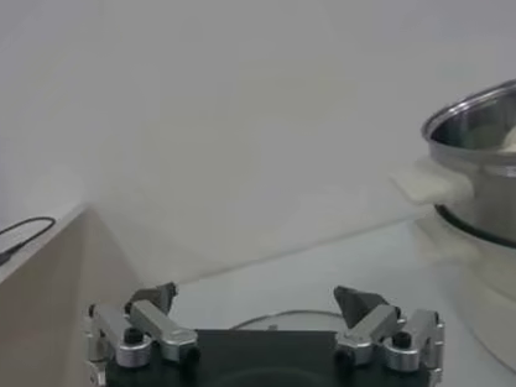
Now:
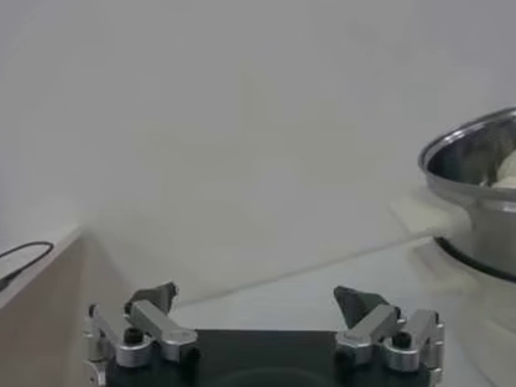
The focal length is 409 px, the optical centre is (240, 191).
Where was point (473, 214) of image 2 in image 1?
[476, 181]
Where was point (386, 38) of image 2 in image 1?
[391, 11]
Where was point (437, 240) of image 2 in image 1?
[438, 209]
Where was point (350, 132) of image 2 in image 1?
[353, 108]
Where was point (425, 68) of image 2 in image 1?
[430, 42]
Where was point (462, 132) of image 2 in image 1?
[467, 104]
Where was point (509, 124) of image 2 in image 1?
[515, 95]
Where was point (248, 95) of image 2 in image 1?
[250, 70]
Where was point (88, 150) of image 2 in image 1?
[89, 126]
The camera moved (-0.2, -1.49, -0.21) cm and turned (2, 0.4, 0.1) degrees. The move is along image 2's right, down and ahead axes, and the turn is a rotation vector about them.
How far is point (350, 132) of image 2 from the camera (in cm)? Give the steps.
In image 1: (353, 108)
Lens distortion: small
Without the rotation = (353, 108) rotated by (-2, -0.4, -0.1) degrees = (349, 123)
Parallax in y = 123 − 132 = -9 px, too small to triangulate
Depth by eye ≈ 66.2 cm
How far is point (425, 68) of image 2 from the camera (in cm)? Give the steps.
In image 1: (430, 42)
Lens distortion: small
Without the rotation = (430, 42) rotated by (-2, -0.4, -0.1) degrees = (424, 58)
Parallax in y = 58 − 68 = -10 px
Pixels from centre = 58 − 191 = -133 px
Depth = (focal length × move down − pixels from centre × move ahead) ÷ parallax = (409 × (-1.49) − (-133) × (-0.21)) ÷ (-10) = (-609.41 − 27.93) ÷ (-10) = -637.34 ÷ (-10) = 63.7 cm
